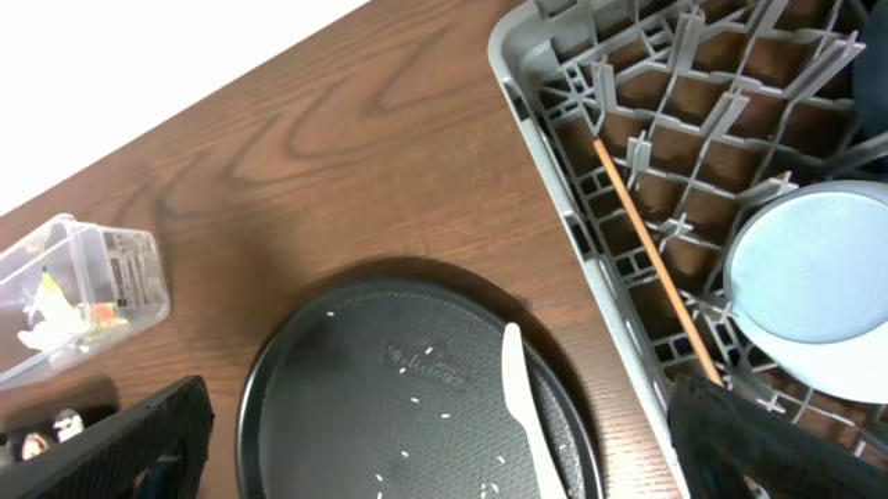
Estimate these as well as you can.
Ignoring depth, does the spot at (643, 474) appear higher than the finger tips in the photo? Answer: No
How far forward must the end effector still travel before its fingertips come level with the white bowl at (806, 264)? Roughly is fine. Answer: 135 millimetres
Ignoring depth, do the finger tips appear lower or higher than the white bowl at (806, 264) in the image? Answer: Lower
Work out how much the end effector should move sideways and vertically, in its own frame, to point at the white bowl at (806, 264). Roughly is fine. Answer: Right: 188 millimetres, then down: 32 millimetres
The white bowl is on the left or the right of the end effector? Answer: Right
